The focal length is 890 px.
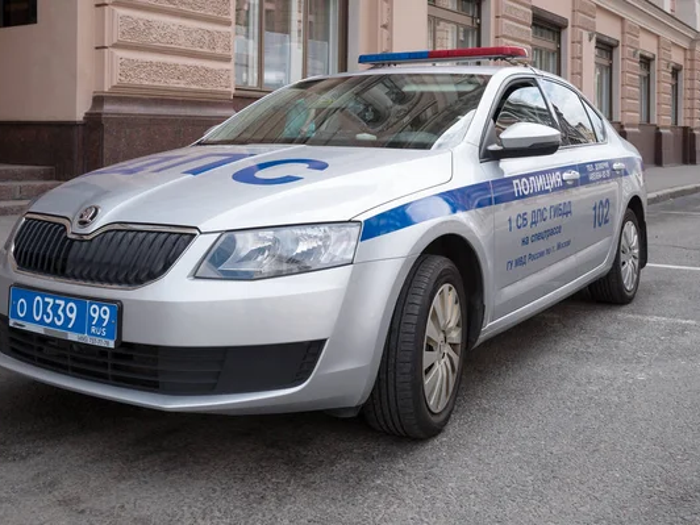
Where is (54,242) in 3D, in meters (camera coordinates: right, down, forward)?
(-1.03, -0.07, 3.10)

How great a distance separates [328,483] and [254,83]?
9442 millimetres

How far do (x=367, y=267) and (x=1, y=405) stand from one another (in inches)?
69.5

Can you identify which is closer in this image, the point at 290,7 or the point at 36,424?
the point at 36,424

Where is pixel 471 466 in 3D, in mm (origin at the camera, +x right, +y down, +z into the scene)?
(419, 702, 3077)

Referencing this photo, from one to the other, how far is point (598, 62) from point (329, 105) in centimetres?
2101

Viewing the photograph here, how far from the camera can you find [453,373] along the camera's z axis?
3442mm

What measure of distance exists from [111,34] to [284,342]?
7200 mm

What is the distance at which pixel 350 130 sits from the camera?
3.93 metres

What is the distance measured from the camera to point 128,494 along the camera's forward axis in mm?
2790

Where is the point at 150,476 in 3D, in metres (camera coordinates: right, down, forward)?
(-0.66, 0.71, 2.93)

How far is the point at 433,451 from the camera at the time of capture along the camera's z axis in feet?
10.5

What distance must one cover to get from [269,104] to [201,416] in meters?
1.81

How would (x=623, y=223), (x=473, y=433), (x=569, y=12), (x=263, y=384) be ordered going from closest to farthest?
(x=263, y=384) → (x=473, y=433) → (x=623, y=223) → (x=569, y=12)

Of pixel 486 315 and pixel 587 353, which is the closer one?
pixel 486 315

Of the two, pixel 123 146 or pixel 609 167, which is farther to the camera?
pixel 123 146

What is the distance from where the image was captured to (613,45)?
79.7ft

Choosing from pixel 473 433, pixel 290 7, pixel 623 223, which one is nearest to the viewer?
pixel 473 433

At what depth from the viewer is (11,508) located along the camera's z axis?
2680 millimetres

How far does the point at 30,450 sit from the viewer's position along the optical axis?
316cm

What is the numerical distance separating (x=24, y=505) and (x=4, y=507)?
2.3 inches

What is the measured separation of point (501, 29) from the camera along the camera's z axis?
1696 cm

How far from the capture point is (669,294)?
640 centimetres
